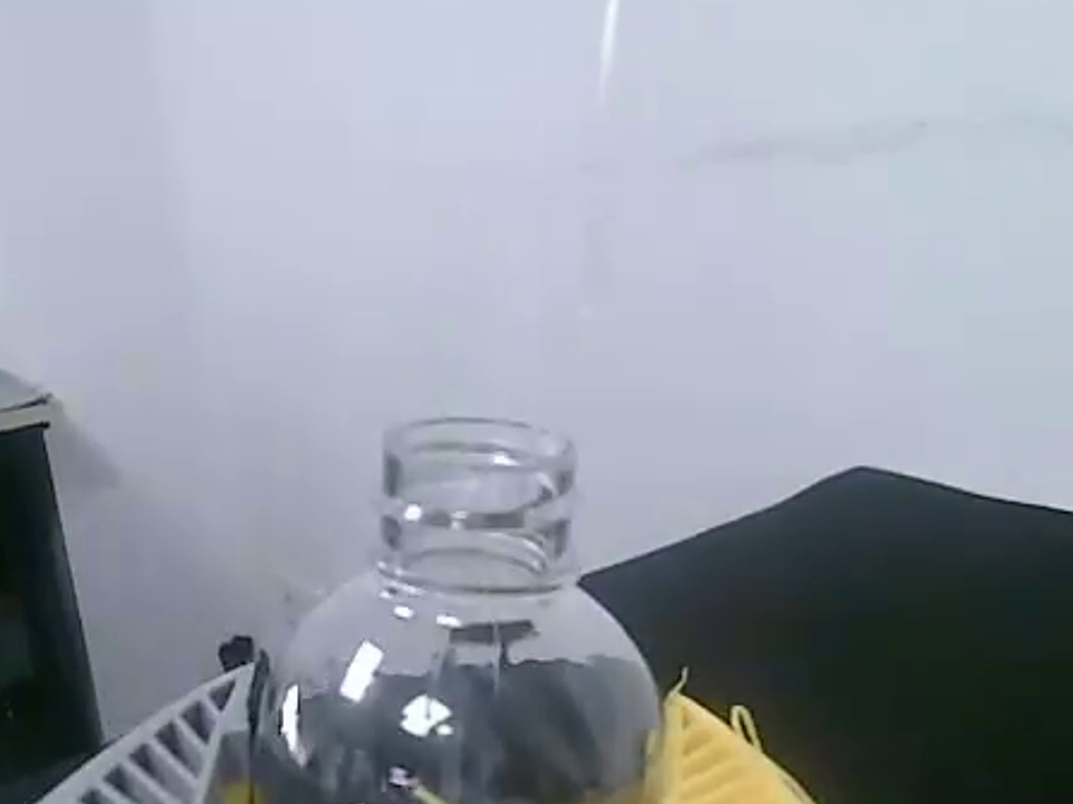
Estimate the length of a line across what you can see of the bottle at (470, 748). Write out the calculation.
Real span ≈ 4.6 cm
Edge pixels: (253, 748), (658, 748)
Span in the image = 658 - 253 = 405 px
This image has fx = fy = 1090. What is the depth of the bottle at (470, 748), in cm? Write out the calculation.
Depth = focal length * real span / span in the image = 1090 * 4.6 / 405 = 12.4 cm
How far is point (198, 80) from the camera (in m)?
1.244
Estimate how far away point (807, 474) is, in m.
0.781
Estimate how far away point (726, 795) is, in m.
0.113
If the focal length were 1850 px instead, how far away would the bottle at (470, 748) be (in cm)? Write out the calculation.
Depth = focal length * real span / span in the image = 1850 * 4.6 / 405 = 21.0 cm
